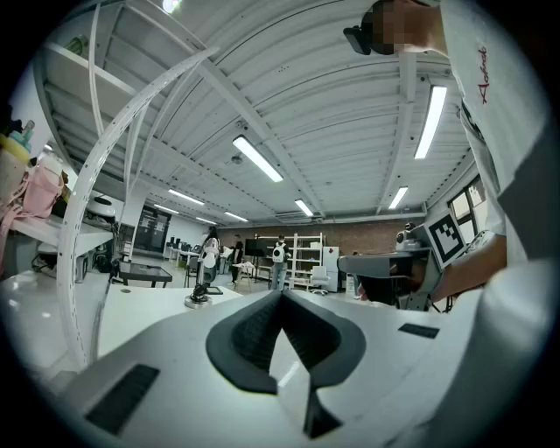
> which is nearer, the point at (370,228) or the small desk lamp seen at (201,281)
The small desk lamp seen at (201,281)
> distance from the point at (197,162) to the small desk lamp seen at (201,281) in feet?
9.8ft
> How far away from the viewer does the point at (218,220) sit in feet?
18.5ft
